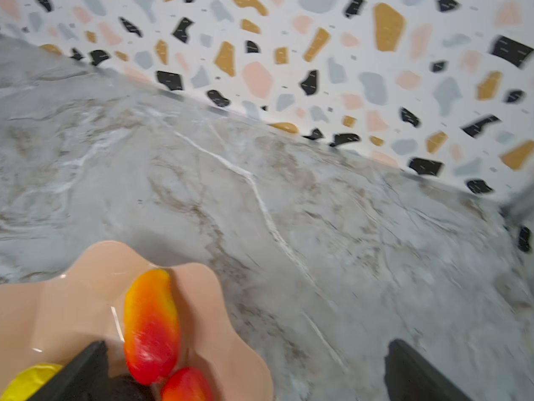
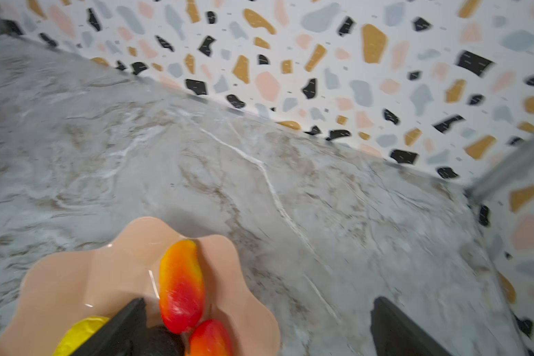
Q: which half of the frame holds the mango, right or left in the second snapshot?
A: left
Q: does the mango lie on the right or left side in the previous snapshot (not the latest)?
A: left
